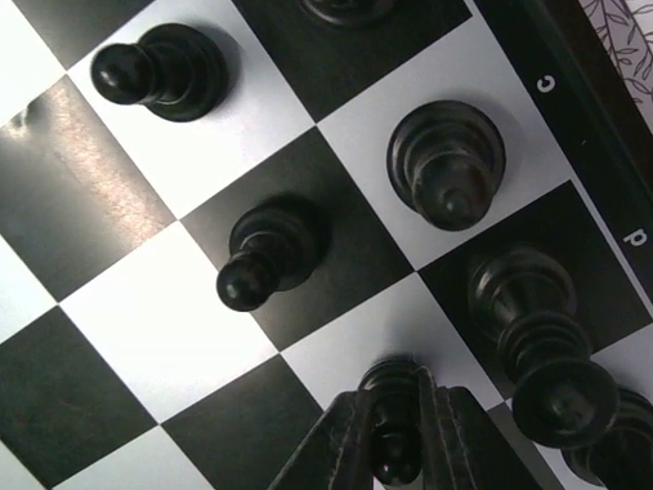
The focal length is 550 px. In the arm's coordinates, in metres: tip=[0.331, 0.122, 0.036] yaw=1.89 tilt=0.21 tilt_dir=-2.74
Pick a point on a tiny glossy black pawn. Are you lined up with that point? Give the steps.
Tiny glossy black pawn: at (278, 235)
Where the gripper would land: (407, 420)
Gap right in the image ≈ -0.022 m
Gap up in the image ≈ 0.033 m
Image right, in the arm's axes = (cos(yaw), sin(yaw)) = (cos(1.89), sin(1.89)) = (-0.314, 0.949)
Image up, in the arm's axes = (-sin(yaw), cos(yaw)) = (-0.949, -0.314)
Move = gap right · image right + gap up · image up = -0.022 · (-0.314, 0.949) + 0.033 · (-0.949, -0.314) = (-0.024, -0.031) m
Goal = tip + move = (0.331, 0.122) + (-0.024, -0.031) = (0.307, 0.091) m
Distance to move = √((-0.024)² + (-0.031)²) = 0.039 m
Lined up (within 0.02 m)? 0.039 ≥ 0.02, so no
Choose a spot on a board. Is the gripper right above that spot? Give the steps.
Board: at (74, 399)
Where the gripper would land: (407, 420)
Gap right in the image ≈ -0.070 m
Gap up in the image ≈ -0.005 m (measured in the arm's xy plane; from this camera angle, the point appears above the landing spot)
Image right, in the arm's axes = (cos(yaw), sin(yaw)) = (cos(1.89), sin(1.89)) = (-0.314, 0.949)
Image up, in the arm's axes = (-sin(yaw), cos(yaw)) = (-0.949, -0.314)
Move = gap right · image right + gap up · image up = -0.070 · (-0.314, 0.949) + (-0.005) · (-0.949, -0.314) = (0.027, -0.065) m
Goal = tip + move = (0.331, 0.122) + (0.027, -0.065) = (0.358, 0.057) m
Distance to move = √(0.027² + (-0.065)²) = 0.070 m
Lined up (within 0.02 m)? 0.070 ≥ 0.02, so no
